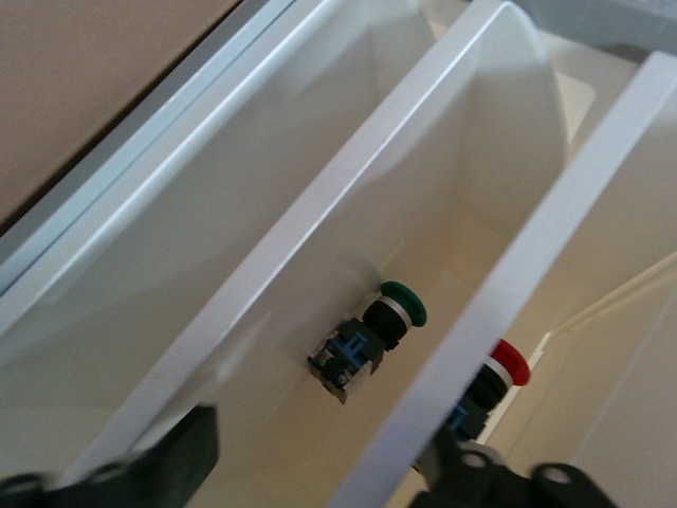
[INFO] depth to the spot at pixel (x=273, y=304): 17.0cm
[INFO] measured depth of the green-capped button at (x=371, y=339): 26.2cm
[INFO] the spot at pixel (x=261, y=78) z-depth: 17.1cm
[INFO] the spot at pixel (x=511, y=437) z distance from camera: 33.5cm
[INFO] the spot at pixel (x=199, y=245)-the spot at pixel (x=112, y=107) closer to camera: the spot at pixel (x=112, y=107)
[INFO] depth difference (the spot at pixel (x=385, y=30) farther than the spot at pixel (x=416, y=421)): 8.9cm
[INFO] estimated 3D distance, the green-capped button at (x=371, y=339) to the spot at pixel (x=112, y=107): 18.6cm
